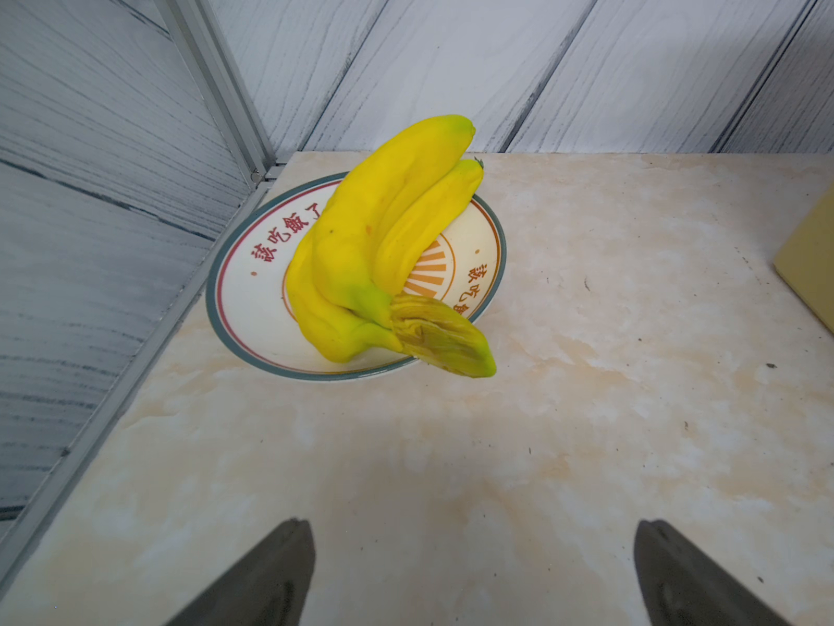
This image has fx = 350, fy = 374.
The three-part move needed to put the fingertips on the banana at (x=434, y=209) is 1 in left, 2 in up and 7 in forward.
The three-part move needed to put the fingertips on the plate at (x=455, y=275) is 0 in left, 0 in up and 7 in forward.
